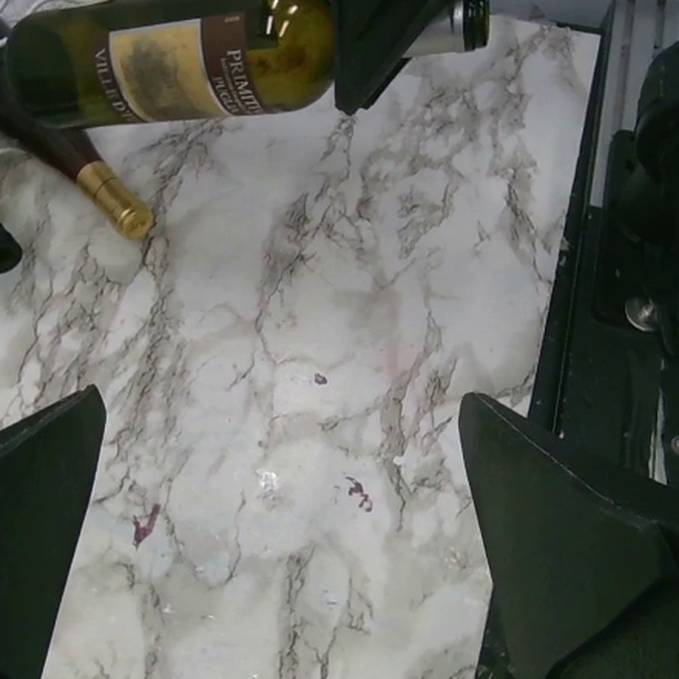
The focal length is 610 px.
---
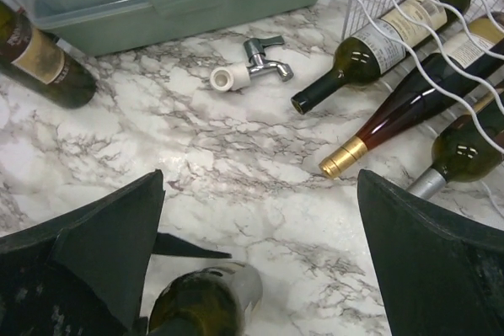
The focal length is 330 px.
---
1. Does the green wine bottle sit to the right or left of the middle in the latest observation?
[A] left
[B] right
[A]
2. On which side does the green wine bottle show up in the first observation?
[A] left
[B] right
[A]
